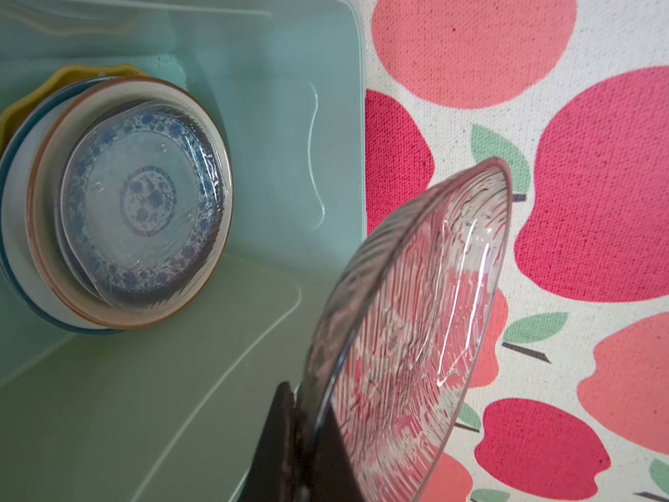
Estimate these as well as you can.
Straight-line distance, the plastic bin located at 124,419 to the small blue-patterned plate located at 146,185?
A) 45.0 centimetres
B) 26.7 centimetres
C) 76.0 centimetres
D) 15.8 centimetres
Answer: D)
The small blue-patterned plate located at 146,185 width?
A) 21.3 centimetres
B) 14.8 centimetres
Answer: B)
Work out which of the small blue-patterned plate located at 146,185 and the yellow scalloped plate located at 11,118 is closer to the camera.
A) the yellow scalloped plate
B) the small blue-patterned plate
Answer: A)
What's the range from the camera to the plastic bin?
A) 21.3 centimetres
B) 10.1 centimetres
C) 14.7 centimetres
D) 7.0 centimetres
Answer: A)
